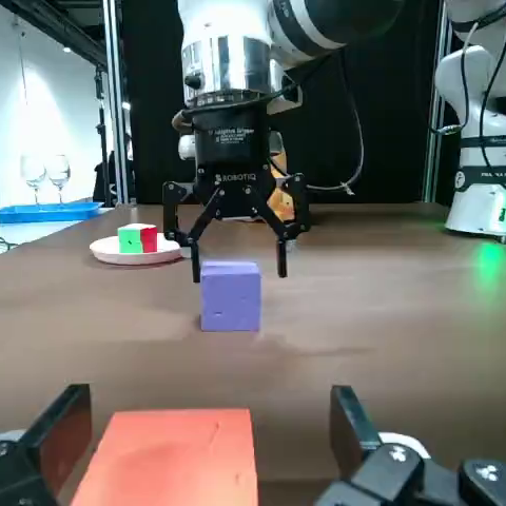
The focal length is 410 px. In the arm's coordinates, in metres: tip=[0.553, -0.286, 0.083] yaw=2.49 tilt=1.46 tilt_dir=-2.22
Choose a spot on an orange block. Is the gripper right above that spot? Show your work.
Orange block: at (171, 454)
Going straight down, the gripper lands at: (216, 445)
Error right in the picture ≈ -0.018 m
Error up in the picture ≈ -0.005 m
Picture right, in the arm's axes = (cos(yaw), sin(yaw)) = (cos(2.49), sin(2.49)) = (-0.795, 0.606)
Picture up, in the arm's axes = (-sin(yaw), cos(yaw)) = (-0.606, -0.795)
Move = error right × picture right + error up × picture up = -0.018 × (-0.795, 0.606) + (-0.005) × (-0.606, -0.795) = (0.017, -0.007) m
Target = tip + move = (0.553, -0.286) + (0.017, -0.007) = (0.570, -0.293) m
Distance to move = √(0.017² + (-0.007)²) = 0.018 m
Lined up (within 0.02 m)? 0.018 < 0.02, so yes
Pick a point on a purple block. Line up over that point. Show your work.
Purple block: at (231, 297)
Going straight down, the gripper lands at: (216, 445)
Error right in the picture ≈ -0.001 m
Error up in the picture ≈ 0.249 m
Picture right, in the arm's axes = (cos(yaw), sin(yaw)) = (cos(2.49), sin(2.49)) = (-0.795, 0.606)
Picture up, in the arm's axes = (-sin(yaw), cos(yaw)) = (-0.606, -0.795)
Move = error right × picture right + error up × picture up = -0.001 × (-0.795, 0.606) + 0.249 × (-0.606, -0.795) = (-0.150, -0.199) m
Target = tip + move = (0.553, -0.286) + (-0.150, -0.199) = (0.403, -0.485) m
Distance to move = √((-0.150)² + (-0.199)²) = 0.249 m
Lined up to begin with (within 0.02 m)? 0.249 ≥ 0.02, so no
